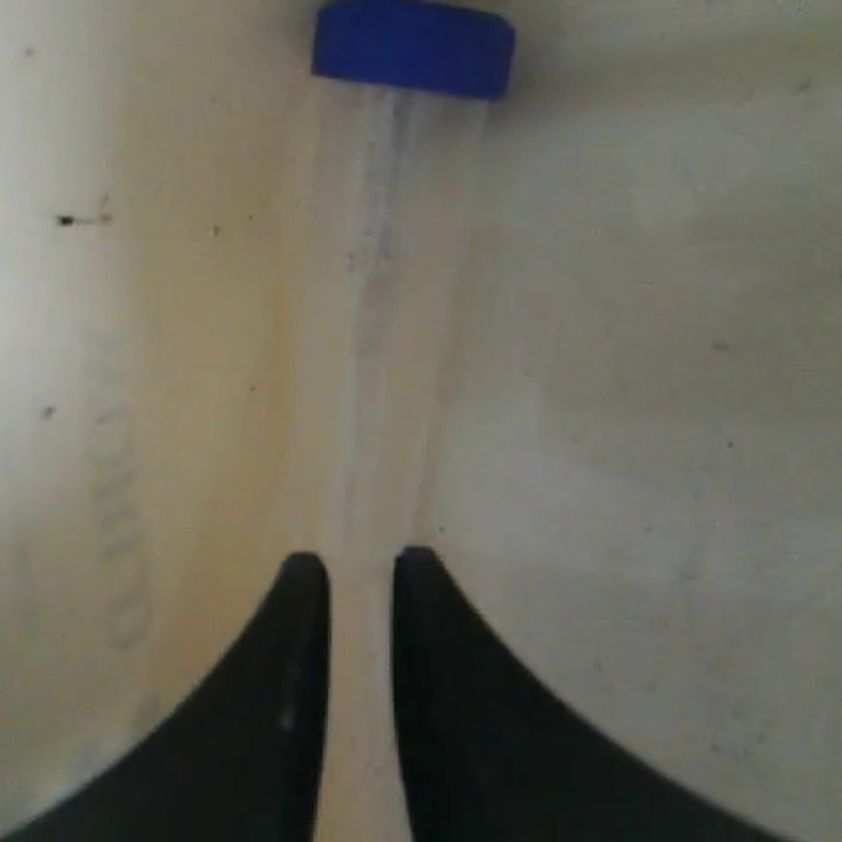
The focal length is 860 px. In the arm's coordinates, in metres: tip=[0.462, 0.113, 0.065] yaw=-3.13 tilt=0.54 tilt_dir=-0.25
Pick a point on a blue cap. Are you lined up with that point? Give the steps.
Blue cap: pixel (418, 44)
Spot straight below the gripper: (505, 489)
Offset right in the picture ~ -0.010 m
Offset up in the picture ~ 0.080 m
Picture right, in the arm's axes = (cos(yaw), sin(yaw)) = (cos(-3.13), sin(-3.13)) = (-1.000, -0.012)
Picture up, in the arm's axes = (-sin(yaw), cos(yaw)) = (0.012, -1.000)
Move = offset right * picture right + offset up * picture up = -0.010 * (-1.000, -0.012) + 0.080 * (0.012, -1.000) = (0.011, -0.080) m
New position = tip + move = (0.462, 0.113) + (0.011, -0.080) = (0.473, 0.033) m
Distance to move = sqrt(0.011**2 + (-0.080)**2) = 0.081 m
Lined up (within 0.02 m)? 0.081 >= 0.02, so no
